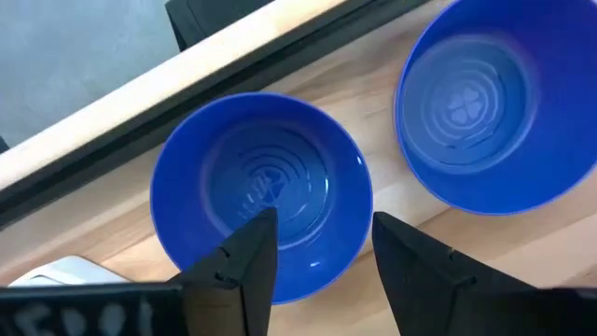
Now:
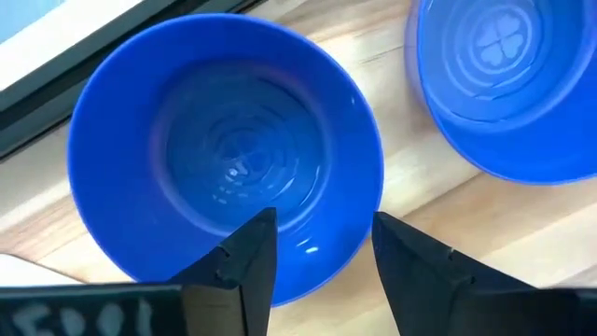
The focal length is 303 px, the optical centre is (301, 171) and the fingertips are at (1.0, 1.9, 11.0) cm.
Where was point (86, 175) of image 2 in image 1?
[158, 195]
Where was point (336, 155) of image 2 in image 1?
[337, 189]
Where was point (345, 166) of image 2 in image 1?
[344, 197]
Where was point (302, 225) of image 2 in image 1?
[312, 241]
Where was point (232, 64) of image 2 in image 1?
[265, 119]
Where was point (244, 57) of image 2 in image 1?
[275, 115]
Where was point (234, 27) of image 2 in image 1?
[267, 100]
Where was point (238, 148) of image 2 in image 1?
[264, 179]
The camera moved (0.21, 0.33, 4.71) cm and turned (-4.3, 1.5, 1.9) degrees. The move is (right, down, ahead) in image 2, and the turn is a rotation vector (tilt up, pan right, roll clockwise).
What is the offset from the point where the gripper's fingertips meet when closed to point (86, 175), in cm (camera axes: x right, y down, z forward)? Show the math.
Match in image 1: (158, 195)
Lens distortion: small
Corrected for the turn = (158, 195) rotated by (4.3, -1.5, -1.9) degrees = (149, 177)
Disparity in x = 149 - 86 = 63 px
Pixels from centre = 149 - 301 = -152 px
Depth = (focal length · move right - pixels from centre · move ahead) / disparity = (303 · 0.21 - (-152) · 4.71) / 63 = (63.63 - (-715.92)) / 63 = 779.55 / 63 = 12.4 cm
Right of the camera = (x - centre x) · depth / focal length = (86 - 301) · 12.4 / 303 = -8.8 cm
Down from the camera = (y - centre y) · depth / focal length = (175 - 171) · 12.4 / 303 = 0.2 cm
From the fingertips = (right, down, depth) - fingertips = (-8.8, 0.2, 12.4) - (1.0, 1.9, 11.0) = (-9.8, -1.7, 1.4) cm
Between the fingers? no
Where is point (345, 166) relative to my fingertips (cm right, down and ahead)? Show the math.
Match in image 1: (344, 197)
Lens distortion: small
Corrected for the turn = (344, 197) rotated by (4.3, -1.5, -1.9) degrees = (336, 173)
Disparity in x = 336 - 345 = -9 px, too small to triangulate
Depth ≈ 14.4 cm
Right of the camera = (x - centre x) · depth / focal length = (345 - 301) · 14.4 / 303 = 2.1 cm
Down from the camera = (y - centre y) · depth / focal length = (166 - 171) · 14.4 / 303 = -0.2 cm
From the fingertips = (right, down, depth) - fingertips = (2.1, -0.2, 14.4) - (1.0, 1.9, 11.0) = (1.1, -2.1, 3.4) cm
Between the fingers? no
